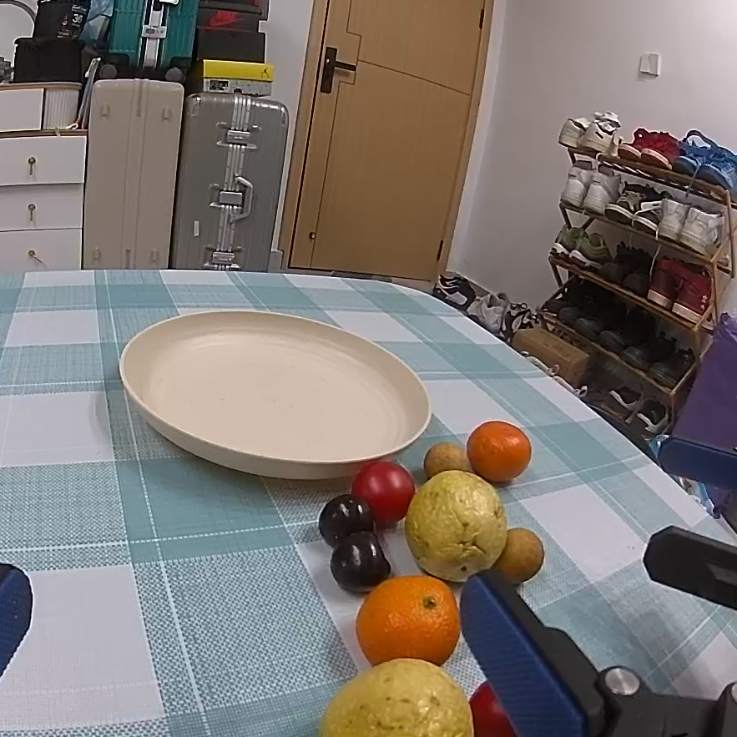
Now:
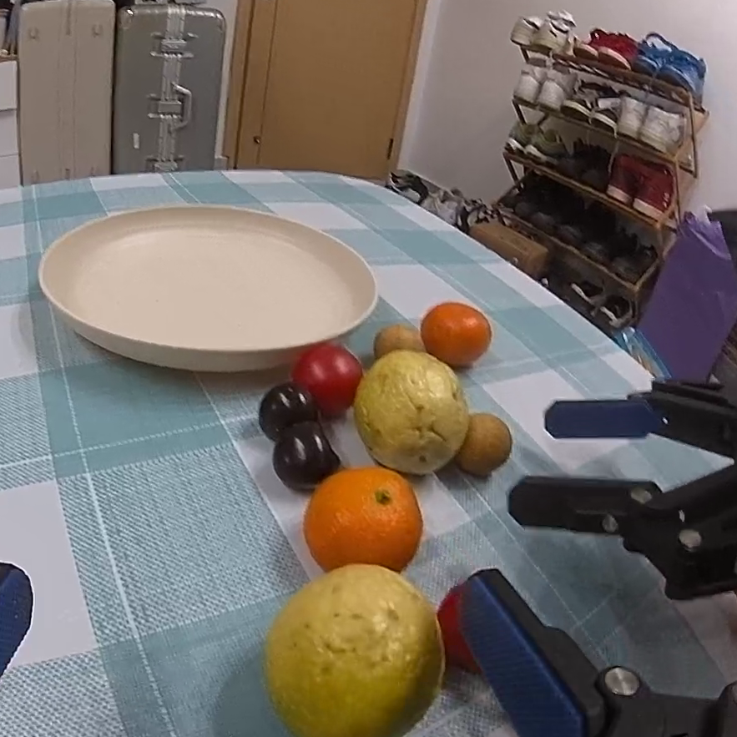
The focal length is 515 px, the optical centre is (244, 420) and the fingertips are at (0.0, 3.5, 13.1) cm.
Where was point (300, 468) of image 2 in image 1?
[356, 573]
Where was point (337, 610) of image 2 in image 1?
[389, 695]
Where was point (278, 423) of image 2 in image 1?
[338, 531]
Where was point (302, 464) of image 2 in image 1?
[357, 569]
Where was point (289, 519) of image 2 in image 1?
[342, 617]
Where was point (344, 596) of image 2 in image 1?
[395, 683]
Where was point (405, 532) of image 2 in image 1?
[446, 634]
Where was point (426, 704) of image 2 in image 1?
out of view
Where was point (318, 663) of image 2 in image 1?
out of view
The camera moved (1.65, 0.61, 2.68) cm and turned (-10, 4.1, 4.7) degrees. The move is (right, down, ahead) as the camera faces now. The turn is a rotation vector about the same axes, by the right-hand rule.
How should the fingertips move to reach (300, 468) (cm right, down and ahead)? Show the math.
Same point in image 1: (356, 573)
Lens distortion: too large to triangulate
Depth by eye ≈ 22.3 cm
Right of the camera = (x − centre x) × depth / focal length = (300 − 244) × 22.3 / 515 = 2.4 cm
Down from the camera = (y − centre y) × depth / focal length = (468 − 420) × 22.3 / 515 = 2.1 cm
Offset = (right, down, depth) − fingertips = (2.4, 2.1, 22.3) − (0.0, 3.5, 13.1) = (2.4, -1.4, 9.2) cm
Between the fingers? no
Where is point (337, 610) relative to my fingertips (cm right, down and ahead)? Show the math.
Same point in image 1: (389, 695)
Lens distortion: too large to triangulate
Depth by eye ≈ 13.0 cm
Right of the camera ≈ 2.5 cm
Down from the camera ≈ 5.1 cm
Offset = (right, down, depth) − fingertips = (2.5, 5.1, 13.0) − (0.0, 3.5, 13.1) = (2.5, 1.6, -0.1) cm
Between the fingers? maybe
